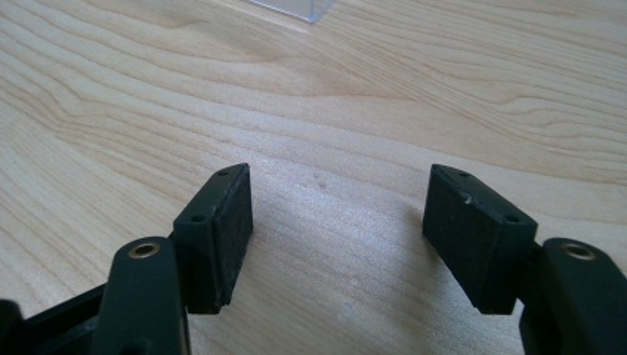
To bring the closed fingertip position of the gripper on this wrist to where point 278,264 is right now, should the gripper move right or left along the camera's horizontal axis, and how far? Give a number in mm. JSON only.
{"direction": "left", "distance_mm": 20}

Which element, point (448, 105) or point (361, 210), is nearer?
point (361, 210)

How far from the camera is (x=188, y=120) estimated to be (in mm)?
131

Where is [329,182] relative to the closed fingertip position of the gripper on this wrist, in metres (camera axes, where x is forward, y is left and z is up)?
(0.005, 0.003, 0.005)

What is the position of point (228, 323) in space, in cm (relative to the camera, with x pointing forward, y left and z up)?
(9.4, 2.5, -4.3)

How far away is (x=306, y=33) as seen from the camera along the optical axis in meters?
0.157

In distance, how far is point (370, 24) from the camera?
0.528ft

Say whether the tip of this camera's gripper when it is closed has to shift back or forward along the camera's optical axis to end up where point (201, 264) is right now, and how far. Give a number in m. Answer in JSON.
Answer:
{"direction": "back", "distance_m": 0.045}

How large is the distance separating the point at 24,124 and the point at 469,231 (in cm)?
16.7

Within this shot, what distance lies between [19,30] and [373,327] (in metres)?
0.211

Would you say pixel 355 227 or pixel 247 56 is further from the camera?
pixel 247 56

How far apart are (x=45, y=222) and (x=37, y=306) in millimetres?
29

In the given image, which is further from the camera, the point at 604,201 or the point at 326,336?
the point at 604,201

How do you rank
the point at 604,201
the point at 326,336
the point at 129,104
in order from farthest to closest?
the point at 129,104, the point at 604,201, the point at 326,336

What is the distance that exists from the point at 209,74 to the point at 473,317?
0.138 m

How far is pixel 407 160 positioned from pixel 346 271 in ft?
0.159

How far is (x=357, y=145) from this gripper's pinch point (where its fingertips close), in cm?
2.4

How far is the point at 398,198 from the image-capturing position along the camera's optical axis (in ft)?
0.375

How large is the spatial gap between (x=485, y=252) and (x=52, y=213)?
0.135 meters

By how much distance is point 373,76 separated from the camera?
0.143 metres

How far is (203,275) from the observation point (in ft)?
0.222

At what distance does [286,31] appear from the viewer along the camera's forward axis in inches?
6.21

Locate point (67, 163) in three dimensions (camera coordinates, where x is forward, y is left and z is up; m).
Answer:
(0.121, 0.093, 0.005)

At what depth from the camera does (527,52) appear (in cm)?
15.1

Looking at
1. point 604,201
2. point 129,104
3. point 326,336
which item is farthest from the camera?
point 129,104

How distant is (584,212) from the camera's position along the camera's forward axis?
112 mm

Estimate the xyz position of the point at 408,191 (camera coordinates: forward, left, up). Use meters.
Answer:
(0.116, -0.035, -0.005)
